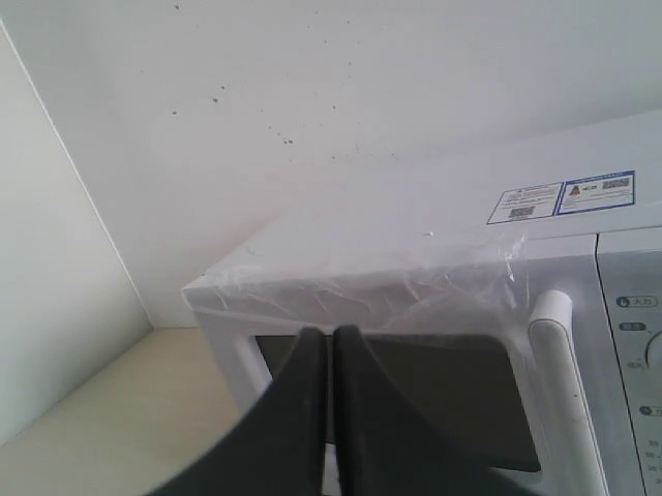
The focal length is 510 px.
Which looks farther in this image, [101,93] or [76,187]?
[76,187]

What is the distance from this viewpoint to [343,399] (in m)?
0.09

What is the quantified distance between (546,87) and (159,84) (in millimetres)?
560

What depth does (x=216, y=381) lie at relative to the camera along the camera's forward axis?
0.82 metres

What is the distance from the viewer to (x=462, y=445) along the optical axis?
0.41 m

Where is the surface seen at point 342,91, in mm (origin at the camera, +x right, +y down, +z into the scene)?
(17, -171, 646)

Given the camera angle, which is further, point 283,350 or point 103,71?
point 103,71

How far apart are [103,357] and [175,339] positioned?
14.2 cm

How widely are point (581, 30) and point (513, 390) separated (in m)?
0.35

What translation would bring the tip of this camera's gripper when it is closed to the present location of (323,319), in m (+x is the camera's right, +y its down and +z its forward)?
(-0.006, 0.039, 0.276)

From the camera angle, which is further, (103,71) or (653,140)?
(103,71)

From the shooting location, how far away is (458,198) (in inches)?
17.13

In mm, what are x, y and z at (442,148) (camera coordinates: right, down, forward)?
(136, -94, 614)

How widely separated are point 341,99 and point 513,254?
40.1 cm

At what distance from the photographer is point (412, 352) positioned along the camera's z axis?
373 mm

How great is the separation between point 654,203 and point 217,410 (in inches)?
24.87

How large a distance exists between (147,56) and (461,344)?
0.67 meters

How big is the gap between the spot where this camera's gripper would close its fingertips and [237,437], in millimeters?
49

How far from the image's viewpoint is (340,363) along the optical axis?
3.85 inches

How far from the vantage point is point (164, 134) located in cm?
83.8

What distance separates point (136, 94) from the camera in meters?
0.83

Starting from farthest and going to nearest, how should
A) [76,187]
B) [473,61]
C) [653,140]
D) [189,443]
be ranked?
[76,187] → [189,443] → [473,61] → [653,140]

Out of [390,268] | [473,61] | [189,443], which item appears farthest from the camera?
[189,443]

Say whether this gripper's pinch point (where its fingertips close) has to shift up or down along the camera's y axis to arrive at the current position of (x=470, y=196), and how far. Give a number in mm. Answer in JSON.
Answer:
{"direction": "up", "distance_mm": 59}

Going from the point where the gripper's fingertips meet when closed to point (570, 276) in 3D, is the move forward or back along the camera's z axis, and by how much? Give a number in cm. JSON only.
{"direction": "forward", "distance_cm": 16.9}

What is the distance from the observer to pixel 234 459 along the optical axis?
6.8 centimetres

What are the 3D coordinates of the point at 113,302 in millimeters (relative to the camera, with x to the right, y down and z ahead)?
(-447, 157, 1062)
